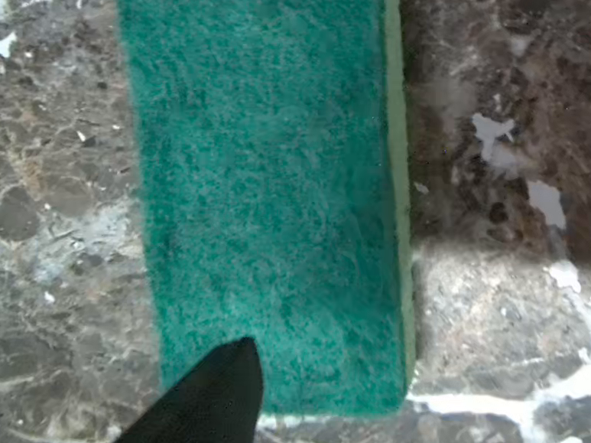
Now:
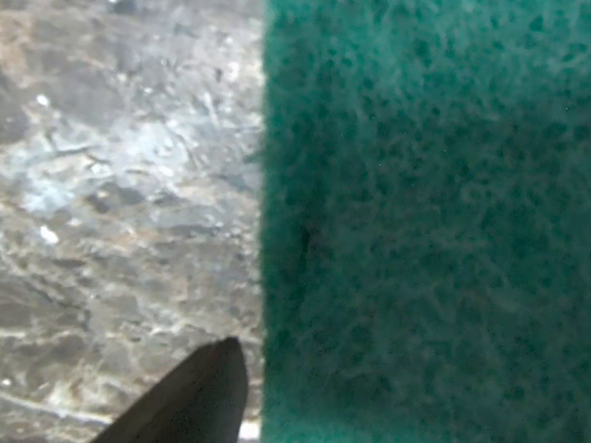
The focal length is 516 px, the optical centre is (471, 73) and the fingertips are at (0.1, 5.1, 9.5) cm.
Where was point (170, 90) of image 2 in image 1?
[114, 186]
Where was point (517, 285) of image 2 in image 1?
[281, 249]
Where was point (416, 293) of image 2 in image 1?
[230, 267]
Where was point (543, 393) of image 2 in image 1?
[312, 322]
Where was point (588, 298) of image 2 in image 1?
[320, 249]
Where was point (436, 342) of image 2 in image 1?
[246, 298]
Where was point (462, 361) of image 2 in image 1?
[263, 308]
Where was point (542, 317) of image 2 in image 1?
[298, 267]
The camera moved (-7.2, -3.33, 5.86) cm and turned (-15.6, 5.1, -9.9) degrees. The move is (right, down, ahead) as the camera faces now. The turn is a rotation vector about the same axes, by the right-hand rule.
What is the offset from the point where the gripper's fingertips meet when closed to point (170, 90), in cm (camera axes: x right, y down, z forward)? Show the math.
In image 1: (114, 186)
Lens distortion: small
Corrected for the turn = (114, 186) rotated by (15.6, -5.1, 9.9) degrees = (41, -24)
Shift in x = 41 - 170 = -129 px
Pixels from centre = 41 - 471 = -430 px
Depth = (focal length × move right - pixels from centre × move ahead) / shift = (516 × (-7.2) - (-430) × 5.86) / (-129) = (-3715.2 - (-2519.8)) / (-129) = -1195.4 / (-129) = 9.3 cm
Right of the camera = (x - centre x) × depth / focal length = (170 - 471) × 9.3 / 516 = -5.4 cm
Down from the camera = (y - centre y) × depth / focal length = (90 - 73) × 9.3 / 516 = 0.3 cm
From the fingertips = (right, down, depth) - fingertips = (-5.4, 0.3, 9.3) - (0.1, 5.1, 9.5) = (-5.5, -4.8, -0.2) cm
Would closing now pinch that exact spot? no
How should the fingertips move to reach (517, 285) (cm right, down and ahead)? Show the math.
In image 1: (281, 249)
Lens distortion: small
Corrected for the turn = (281, 249) rotated by (15.6, -5.1, 9.9) degrees = (221, 68)
Shift in x = 221 - 517 = -296 px
Pixels from centre = 221 - 471 = -250 px
Depth = (focal length × move right - pixels from centre × move ahead) / shift = (516 × (-7.2) - (-250) × 5.86) / (-296) = (-3715.2 - (-1465)) / (-296) = -2250.2 / (-296) = 7.6 cm
Right of the camera ≈ 0.7 cm
Down from the camera ≈ 2.9 cm
From the fingertips = (right, down, depth) - fingertips = (0.7, 2.9, 7.6) - (0.1, 5.1, 9.5) = (0.6, -2.2, -1.9) cm
Would closing now pinch that exact spot? no
